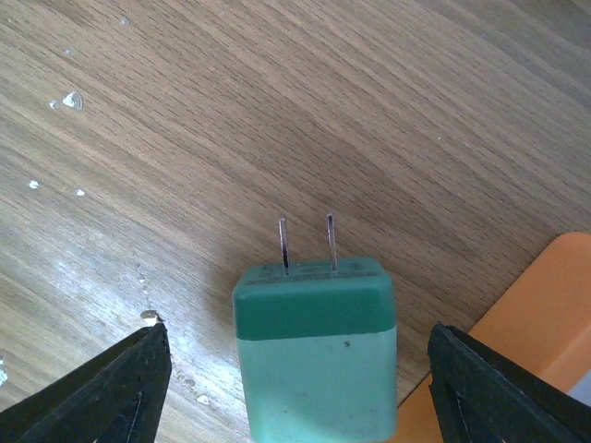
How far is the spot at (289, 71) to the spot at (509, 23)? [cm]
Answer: 6.5 cm
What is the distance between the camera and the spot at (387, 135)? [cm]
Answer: 10.8 cm
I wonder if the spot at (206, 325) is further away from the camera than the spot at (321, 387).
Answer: Yes
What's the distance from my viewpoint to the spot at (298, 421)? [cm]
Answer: 9.2 cm
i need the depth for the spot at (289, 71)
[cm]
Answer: 10.7 cm
